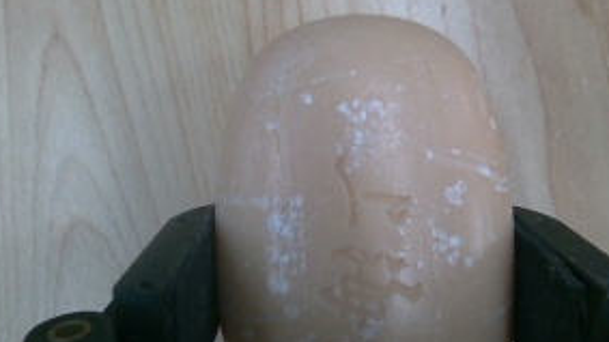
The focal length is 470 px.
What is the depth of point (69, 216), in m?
0.109
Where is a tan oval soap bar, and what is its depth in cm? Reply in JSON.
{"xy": [364, 222], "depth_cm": 7.2}
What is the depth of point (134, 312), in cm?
6.5
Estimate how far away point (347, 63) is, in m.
0.077
